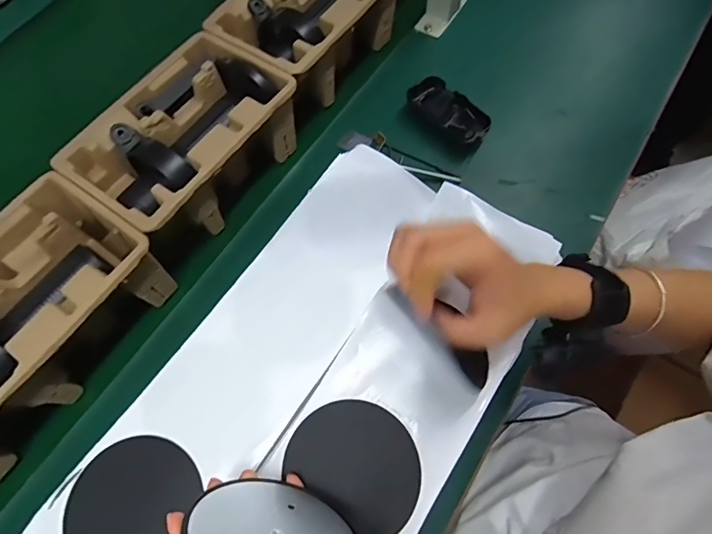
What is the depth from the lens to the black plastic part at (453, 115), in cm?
56.2
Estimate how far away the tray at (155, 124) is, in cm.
49.8
